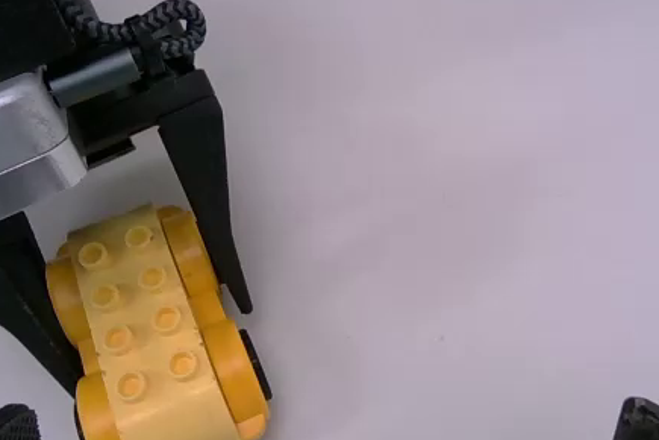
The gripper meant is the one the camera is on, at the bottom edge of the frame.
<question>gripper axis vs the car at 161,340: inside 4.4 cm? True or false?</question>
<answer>False</answer>
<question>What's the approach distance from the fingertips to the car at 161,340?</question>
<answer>8.4 cm</answer>
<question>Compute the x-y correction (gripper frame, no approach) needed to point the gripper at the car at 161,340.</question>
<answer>5.3 cm left and 4.6 cm down</answer>
